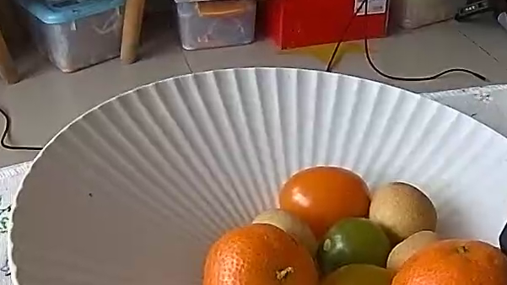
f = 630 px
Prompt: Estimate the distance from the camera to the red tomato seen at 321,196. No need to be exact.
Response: About 235 millimetres

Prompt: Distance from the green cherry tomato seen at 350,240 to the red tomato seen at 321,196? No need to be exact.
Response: About 24 millimetres

